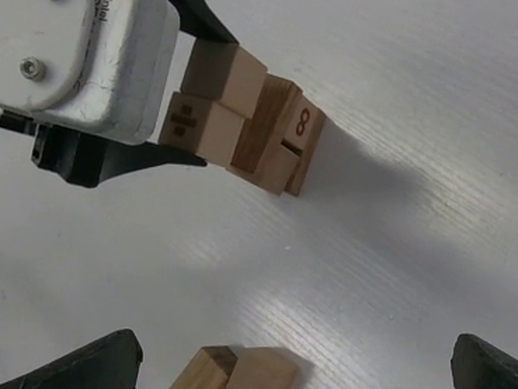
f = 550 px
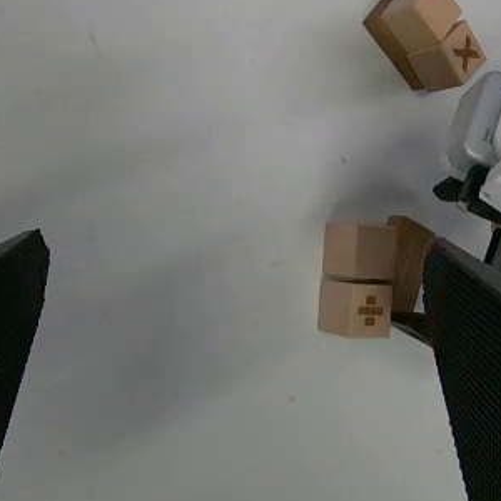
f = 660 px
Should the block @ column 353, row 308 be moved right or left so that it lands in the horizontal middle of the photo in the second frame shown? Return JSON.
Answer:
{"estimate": "left"}
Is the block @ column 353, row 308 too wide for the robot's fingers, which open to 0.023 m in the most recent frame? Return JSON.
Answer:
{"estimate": true}
